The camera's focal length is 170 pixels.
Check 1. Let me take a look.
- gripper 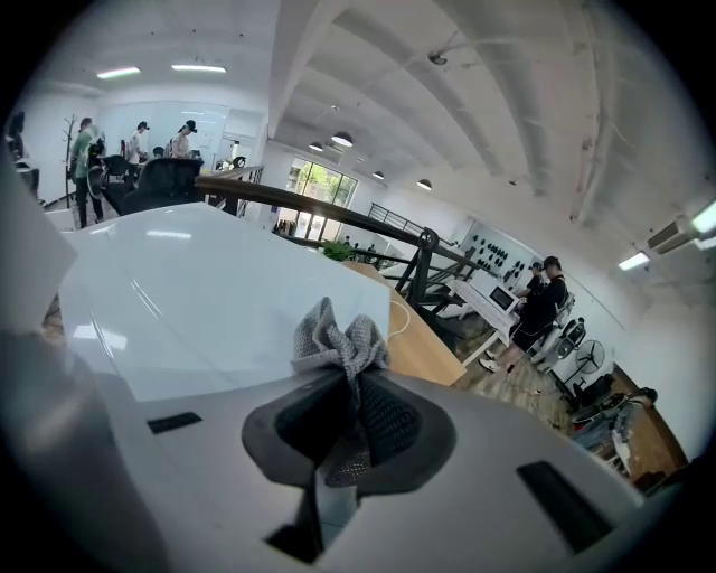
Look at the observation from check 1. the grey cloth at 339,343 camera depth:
0.10 m.
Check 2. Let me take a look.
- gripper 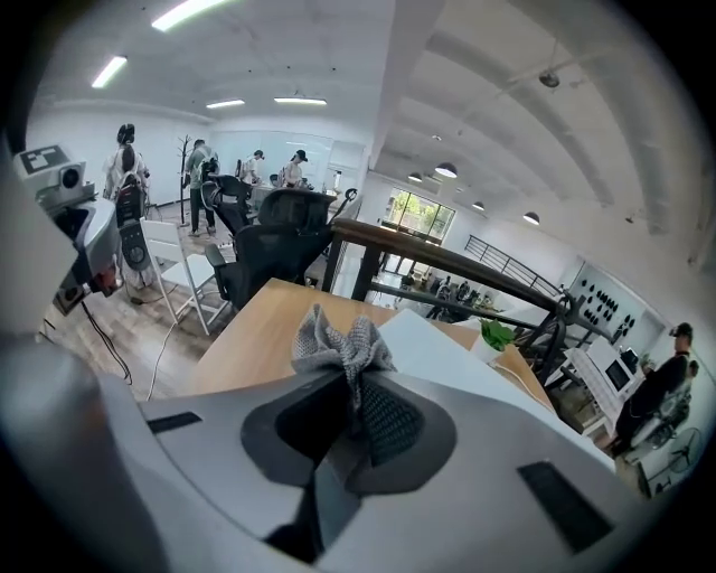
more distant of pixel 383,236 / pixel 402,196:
Pixel 402,196.
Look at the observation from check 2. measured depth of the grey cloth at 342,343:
0.10 m.
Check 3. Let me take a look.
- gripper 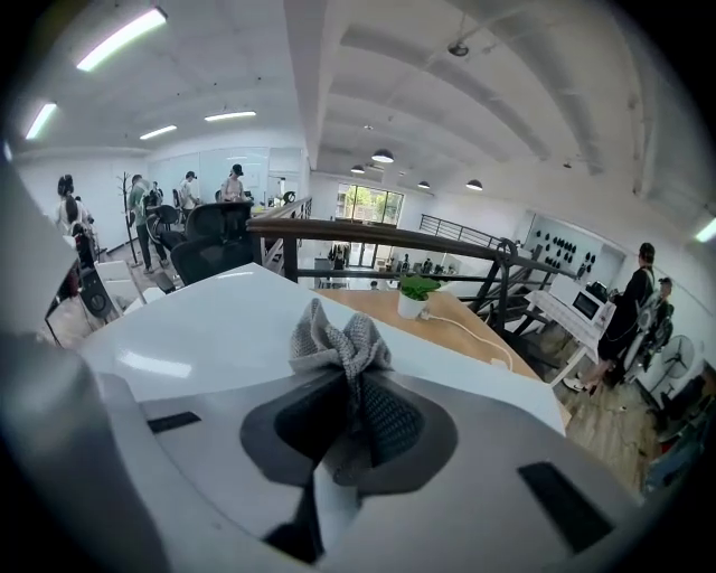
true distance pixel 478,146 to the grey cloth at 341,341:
6.59 m.
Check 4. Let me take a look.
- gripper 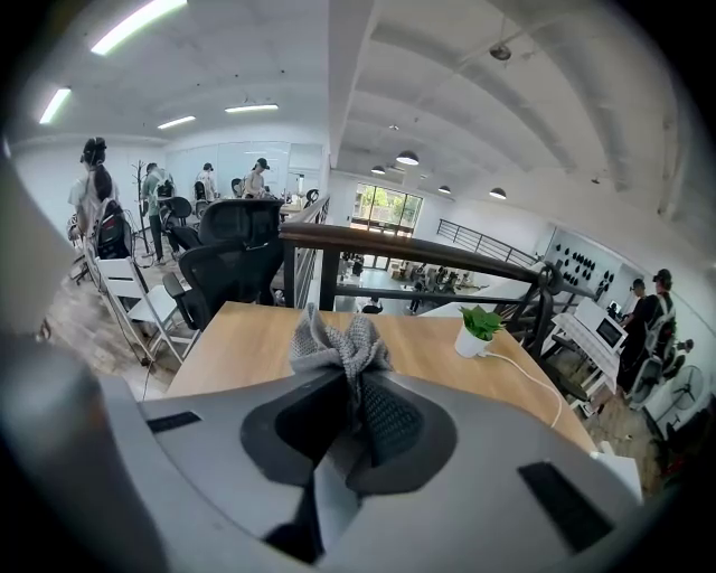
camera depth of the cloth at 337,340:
0.10 m.
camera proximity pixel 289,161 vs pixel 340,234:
Pixel 340,234.
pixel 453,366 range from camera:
0.46 m.
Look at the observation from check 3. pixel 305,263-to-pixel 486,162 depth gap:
1.68 m.
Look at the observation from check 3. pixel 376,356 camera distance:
0.10 m.
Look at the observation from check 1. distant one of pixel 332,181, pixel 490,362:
Pixel 332,181.
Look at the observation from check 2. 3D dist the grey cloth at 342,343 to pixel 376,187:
7.57 m.
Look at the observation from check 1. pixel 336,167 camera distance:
6.21 m.
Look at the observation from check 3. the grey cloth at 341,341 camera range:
0.10 m.
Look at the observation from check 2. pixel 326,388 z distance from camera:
0.08 m.
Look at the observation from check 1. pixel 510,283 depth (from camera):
3.96 m.
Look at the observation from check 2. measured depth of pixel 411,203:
6.53 m.
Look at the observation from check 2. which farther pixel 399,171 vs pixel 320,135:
Pixel 399,171.
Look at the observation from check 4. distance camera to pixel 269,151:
3.73 m.
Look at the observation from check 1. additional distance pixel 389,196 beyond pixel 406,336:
6.80 m.
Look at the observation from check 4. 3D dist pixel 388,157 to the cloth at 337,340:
7.37 m.
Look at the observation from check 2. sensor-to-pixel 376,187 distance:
6.41 m.
